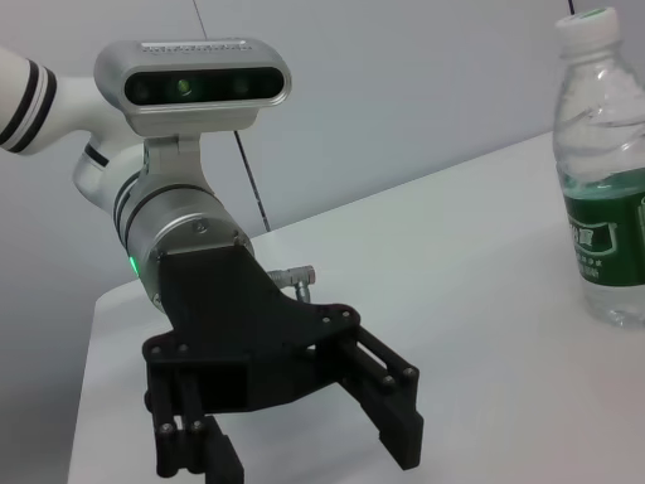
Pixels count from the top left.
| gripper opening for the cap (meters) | 0.020 |
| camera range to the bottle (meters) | 0.405 |
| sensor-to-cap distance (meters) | 0.400 |
